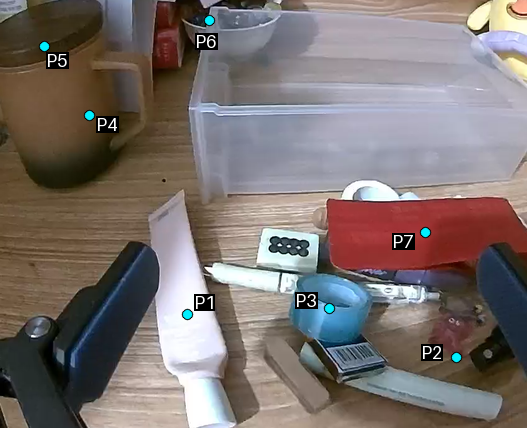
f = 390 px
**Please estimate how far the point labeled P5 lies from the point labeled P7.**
9.6 inches

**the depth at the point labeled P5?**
7.0 inches

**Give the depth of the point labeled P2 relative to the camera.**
7.3 inches

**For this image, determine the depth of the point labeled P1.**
7.7 inches

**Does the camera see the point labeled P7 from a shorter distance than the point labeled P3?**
no

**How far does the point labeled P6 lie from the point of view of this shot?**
11.2 inches

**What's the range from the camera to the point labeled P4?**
9.1 inches

